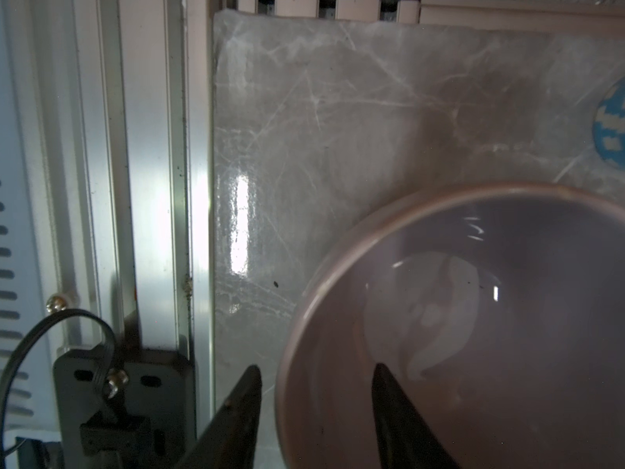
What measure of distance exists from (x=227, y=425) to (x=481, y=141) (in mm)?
137

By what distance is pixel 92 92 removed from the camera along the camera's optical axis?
0.393ft

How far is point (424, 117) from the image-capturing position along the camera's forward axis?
0.11 metres

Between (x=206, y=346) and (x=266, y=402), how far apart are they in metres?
0.04

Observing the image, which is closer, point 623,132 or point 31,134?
point 623,132

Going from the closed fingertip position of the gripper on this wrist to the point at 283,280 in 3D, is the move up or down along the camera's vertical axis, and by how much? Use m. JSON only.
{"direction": "up", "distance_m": 0.028}

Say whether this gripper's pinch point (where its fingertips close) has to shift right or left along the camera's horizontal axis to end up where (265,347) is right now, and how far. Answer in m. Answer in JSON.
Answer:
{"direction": "left", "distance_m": 0.027}

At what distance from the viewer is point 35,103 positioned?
0.12 meters

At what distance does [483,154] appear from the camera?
0.380 feet

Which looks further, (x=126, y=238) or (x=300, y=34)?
(x=126, y=238)

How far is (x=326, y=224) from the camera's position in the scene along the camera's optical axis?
0.12 m

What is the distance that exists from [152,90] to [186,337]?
0.11m

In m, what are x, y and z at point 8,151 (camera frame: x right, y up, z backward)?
(-0.142, 0.036, -0.126)

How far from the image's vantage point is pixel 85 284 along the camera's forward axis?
13.6 cm

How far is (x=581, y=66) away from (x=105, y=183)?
0.712ft

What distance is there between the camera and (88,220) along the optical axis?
13.0 cm

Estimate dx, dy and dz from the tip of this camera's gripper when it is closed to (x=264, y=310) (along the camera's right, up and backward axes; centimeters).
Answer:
(-2.7, 1.3, -3.9)

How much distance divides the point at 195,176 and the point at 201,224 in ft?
0.07

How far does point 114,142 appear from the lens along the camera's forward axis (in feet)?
0.41

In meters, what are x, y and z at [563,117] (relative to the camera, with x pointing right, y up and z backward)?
(0.110, 0.048, -0.111)

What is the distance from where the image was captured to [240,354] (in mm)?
140

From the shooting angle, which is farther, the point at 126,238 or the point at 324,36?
the point at 126,238

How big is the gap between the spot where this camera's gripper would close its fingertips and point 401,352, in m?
0.05

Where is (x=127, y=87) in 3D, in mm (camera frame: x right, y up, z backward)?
(-82, 61, -118)

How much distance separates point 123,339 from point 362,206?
0.459 feet
